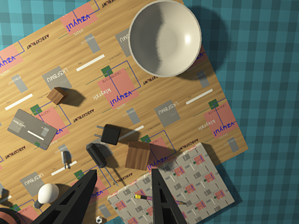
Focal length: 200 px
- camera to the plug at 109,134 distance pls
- Looks like 39.1 cm.
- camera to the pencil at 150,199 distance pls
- Looks like 43.0 cm.
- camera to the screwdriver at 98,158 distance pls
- Looks like 40.6 cm.
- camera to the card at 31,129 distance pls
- Looks like 40.4 cm.
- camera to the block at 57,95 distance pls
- Looks like 37.2 cm.
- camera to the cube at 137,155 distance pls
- Looks like 38.4 cm.
